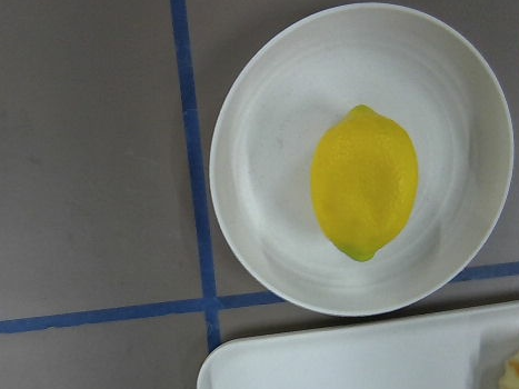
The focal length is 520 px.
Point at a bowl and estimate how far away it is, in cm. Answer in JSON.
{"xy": [389, 58], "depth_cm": 33.7}
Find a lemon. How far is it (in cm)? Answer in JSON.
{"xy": [365, 167], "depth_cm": 29.7}
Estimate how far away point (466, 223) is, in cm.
35.0
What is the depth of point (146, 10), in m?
0.331
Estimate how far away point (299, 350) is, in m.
0.381
